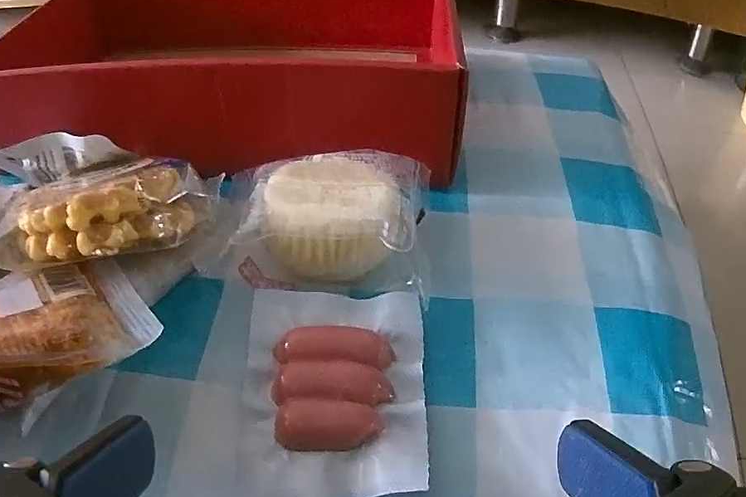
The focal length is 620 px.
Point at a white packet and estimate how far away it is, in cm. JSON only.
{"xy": [278, 477], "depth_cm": 20.9}
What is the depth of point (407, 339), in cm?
24.4
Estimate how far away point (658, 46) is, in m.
1.06
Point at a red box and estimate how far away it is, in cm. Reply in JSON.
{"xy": [223, 69], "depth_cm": 27.5}
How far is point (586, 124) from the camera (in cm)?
36.6
